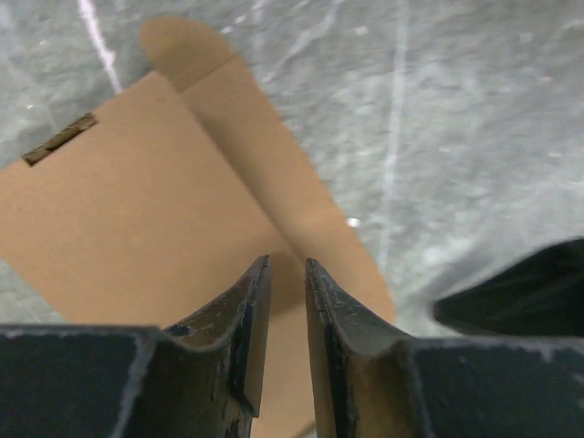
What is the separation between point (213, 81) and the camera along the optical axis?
208 millimetres

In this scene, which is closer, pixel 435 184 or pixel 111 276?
pixel 111 276

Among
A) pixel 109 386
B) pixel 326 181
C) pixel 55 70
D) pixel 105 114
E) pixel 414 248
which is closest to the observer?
pixel 109 386

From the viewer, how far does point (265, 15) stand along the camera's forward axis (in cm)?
21.7

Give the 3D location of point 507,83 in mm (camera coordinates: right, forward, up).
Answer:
(182, 297, 116)

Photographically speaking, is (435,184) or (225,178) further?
(435,184)

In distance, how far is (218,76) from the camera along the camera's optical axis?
0.686 feet

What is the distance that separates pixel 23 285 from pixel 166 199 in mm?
96

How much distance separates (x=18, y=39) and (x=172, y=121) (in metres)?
0.098

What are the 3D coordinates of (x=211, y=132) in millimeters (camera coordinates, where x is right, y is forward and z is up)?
(-47, 210, 52)

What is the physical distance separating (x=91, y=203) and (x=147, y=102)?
4.7 centimetres

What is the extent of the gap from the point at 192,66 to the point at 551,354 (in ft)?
0.703

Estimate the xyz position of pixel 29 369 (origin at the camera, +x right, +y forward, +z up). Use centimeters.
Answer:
(-2.3, 3.1, -1.3)

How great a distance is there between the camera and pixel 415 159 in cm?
26.6

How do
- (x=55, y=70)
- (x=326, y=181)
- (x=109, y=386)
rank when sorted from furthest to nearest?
(x=326, y=181) → (x=55, y=70) → (x=109, y=386)

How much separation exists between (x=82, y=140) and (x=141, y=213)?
37 mm

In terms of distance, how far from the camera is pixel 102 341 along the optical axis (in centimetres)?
3.2

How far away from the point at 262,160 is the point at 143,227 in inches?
3.64

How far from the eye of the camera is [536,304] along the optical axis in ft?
0.563

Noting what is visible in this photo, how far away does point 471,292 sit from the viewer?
0.200 m

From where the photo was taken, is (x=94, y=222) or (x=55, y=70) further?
(x=55, y=70)

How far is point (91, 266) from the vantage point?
0.494 ft

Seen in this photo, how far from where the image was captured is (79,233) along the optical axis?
0.483 feet
